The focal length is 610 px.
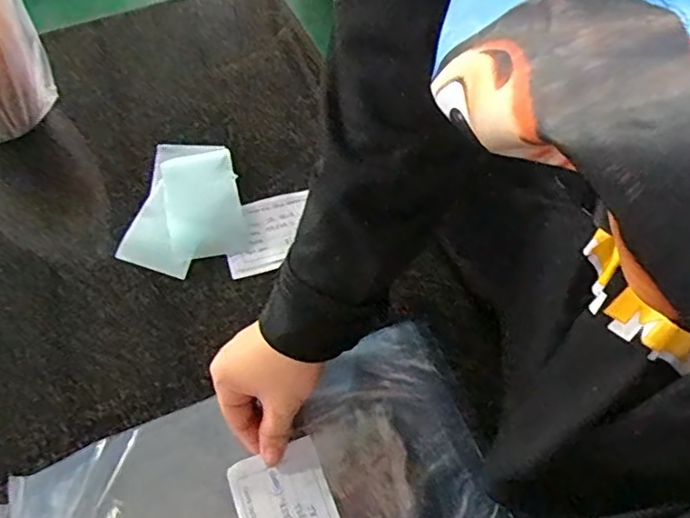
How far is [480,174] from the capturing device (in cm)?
31.3

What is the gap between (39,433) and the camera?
39.9 cm

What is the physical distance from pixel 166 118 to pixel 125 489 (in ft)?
1.032

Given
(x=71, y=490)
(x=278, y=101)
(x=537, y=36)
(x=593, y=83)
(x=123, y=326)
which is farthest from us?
(x=278, y=101)

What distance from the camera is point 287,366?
353 mm

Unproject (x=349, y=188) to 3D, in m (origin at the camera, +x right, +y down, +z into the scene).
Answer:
(0.003, -0.036, 0.313)

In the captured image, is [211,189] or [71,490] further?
[211,189]

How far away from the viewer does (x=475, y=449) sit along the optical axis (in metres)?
0.410

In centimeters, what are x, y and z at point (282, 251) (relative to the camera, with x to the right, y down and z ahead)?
(-5.0, -0.6, 48.9)

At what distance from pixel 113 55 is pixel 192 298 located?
269 millimetres

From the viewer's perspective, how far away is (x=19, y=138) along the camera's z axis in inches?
20.77

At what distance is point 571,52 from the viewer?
0.165 metres

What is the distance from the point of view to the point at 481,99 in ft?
0.613

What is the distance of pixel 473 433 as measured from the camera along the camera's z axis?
41.6cm

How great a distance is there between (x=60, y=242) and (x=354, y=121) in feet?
0.961

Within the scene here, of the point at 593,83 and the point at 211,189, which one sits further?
the point at 211,189

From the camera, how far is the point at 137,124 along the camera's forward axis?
53.9 cm

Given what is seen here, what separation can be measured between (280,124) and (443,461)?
32.0 centimetres

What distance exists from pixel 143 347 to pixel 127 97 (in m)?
0.243

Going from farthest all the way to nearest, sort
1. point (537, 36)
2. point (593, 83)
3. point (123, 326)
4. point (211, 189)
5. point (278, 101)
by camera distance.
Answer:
point (278, 101)
point (211, 189)
point (123, 326)
point (537, 36)
point (593, 83)

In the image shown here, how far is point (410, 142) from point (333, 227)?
6.0 cm

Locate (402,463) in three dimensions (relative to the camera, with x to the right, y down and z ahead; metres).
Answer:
(0.038, 0.136, 0.407)
